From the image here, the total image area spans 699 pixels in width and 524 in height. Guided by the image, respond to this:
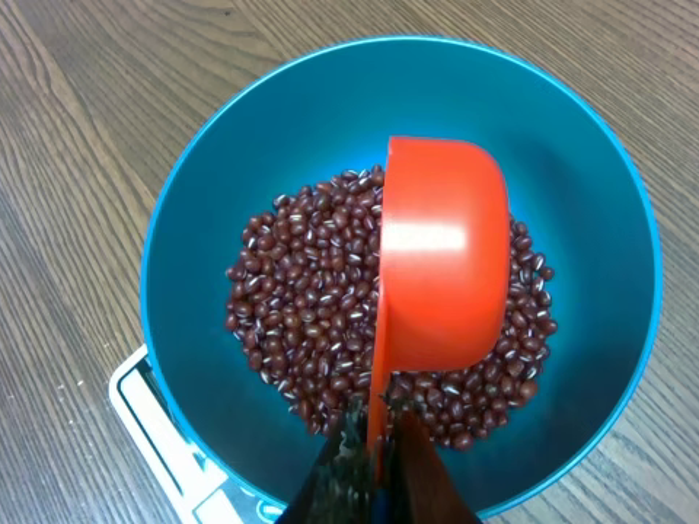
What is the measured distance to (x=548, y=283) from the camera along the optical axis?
0.630 ft

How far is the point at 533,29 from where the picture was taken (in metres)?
0.29

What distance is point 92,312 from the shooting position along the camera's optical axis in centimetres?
27.7

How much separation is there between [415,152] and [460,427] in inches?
4.40

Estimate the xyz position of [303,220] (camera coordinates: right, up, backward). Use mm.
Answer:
(-19, 18, -207)

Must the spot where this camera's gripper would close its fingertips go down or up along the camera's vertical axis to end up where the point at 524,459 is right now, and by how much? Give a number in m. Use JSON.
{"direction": "down", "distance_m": 0.027}

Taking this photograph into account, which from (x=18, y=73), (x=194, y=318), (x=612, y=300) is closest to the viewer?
(x=612, y=300)

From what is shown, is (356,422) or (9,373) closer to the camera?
(356,422)

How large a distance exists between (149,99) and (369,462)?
0.32 metres

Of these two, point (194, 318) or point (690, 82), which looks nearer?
point (194, 318)

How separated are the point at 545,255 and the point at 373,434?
145 mm

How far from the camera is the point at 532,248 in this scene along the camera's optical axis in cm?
20.0

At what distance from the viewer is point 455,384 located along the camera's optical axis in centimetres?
17.5

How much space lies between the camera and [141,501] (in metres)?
0.24

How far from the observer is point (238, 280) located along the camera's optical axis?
198 millimetres

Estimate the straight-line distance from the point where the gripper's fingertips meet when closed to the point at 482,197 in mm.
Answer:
54

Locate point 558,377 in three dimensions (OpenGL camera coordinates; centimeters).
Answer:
(7.7, -4.3, -16.9)

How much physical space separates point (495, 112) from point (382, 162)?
2.30 inches

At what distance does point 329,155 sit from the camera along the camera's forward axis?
0.713 ft

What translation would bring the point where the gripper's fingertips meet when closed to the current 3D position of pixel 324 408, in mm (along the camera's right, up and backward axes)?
(-18, -21, -86)

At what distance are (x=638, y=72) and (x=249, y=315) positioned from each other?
267 mm

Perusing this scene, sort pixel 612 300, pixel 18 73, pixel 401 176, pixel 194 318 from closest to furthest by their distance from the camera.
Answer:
pixel 401 176
pixel 612 300
pixel 194 318
pixel 18 73

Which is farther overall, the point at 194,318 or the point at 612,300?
the point at 194,318

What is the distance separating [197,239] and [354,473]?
137mm

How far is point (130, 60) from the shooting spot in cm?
33.6

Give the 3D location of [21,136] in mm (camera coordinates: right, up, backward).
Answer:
(-215, 83, -328)

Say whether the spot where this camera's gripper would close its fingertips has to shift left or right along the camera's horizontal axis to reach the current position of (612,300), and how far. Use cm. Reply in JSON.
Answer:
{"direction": "right", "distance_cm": 8.0}
